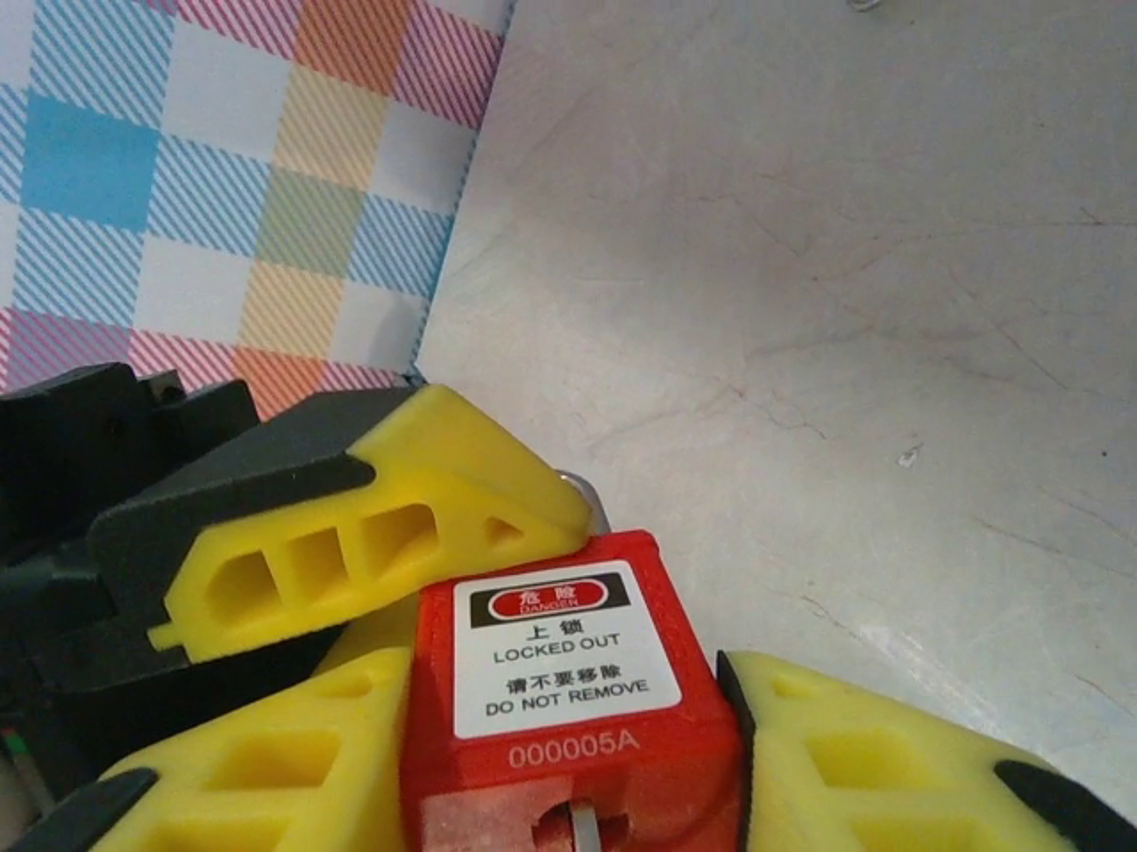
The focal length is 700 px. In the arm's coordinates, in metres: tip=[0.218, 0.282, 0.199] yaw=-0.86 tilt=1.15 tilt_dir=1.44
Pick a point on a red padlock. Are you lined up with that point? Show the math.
Red padlock: pixel (565, 662)
Where the gripper would land if lowered straight down: (571, 691)
Error right in the image: about 0.007 m
Error up in the image: about 0.004 m
Image right, in the arm's axes = (cos(yaw), sin(yaw)) = (cos(-0.86), sin(-0.86)) = (0.652, -0.758)
Image up, in the arm's axes = (-sin(yaw), cos(yaw)) = (0.758, 0.652)
Move = error right * image right + error up * image up = 0.007 * (0.652, -0.758) + 0.004 * (0.758, 0.652) = (0.008, -0.003) m
Target = tip + move = (0.218, 0.282) + (0.008, -0.003) = (0.226, 0.279) m
Distance to move = sqrt(0.008^2 + (-0.003)^2) = 0.009 m
Lined up (within 0.02 m)? 0.009 < 0.02, so yes
